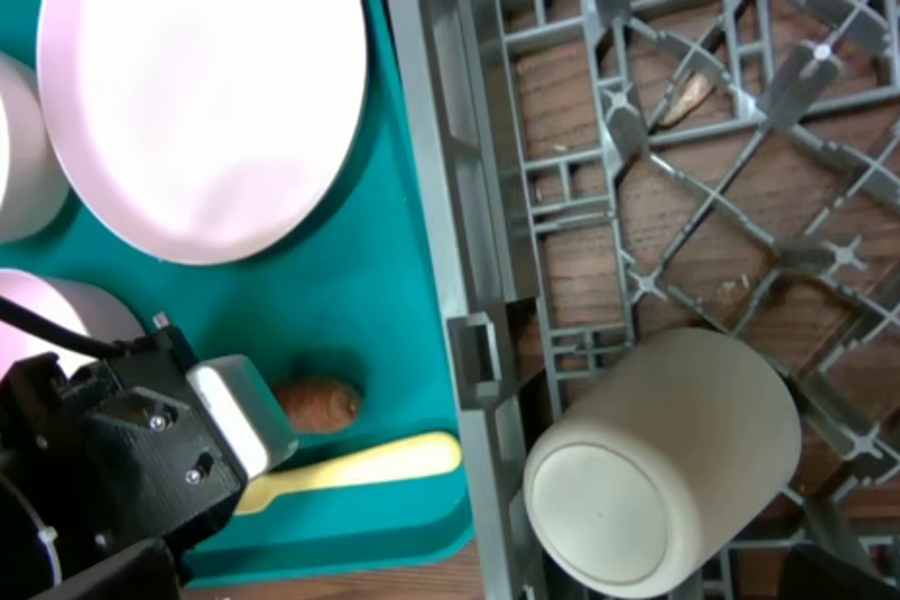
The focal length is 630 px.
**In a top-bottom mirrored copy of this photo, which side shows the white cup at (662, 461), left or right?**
right

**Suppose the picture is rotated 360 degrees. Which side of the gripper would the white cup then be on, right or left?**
right

